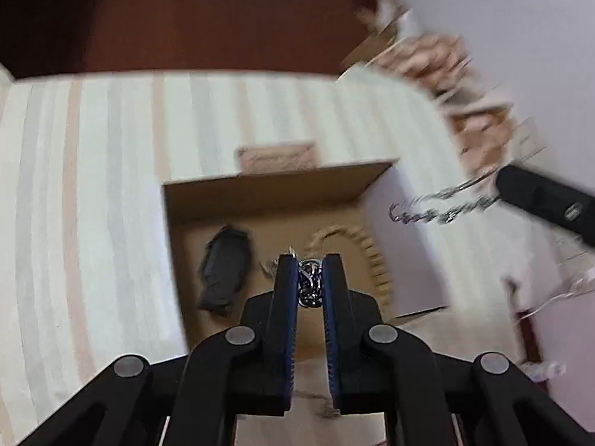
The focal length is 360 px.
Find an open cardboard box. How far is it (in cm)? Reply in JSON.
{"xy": [210, 190], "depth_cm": 23.5}
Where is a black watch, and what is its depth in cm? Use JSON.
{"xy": [224, 268], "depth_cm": 21.5}
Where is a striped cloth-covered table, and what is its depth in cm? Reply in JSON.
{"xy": [56, 193], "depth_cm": 24.5}
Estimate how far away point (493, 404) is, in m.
0.053
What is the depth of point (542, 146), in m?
0.731
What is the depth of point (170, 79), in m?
0.330
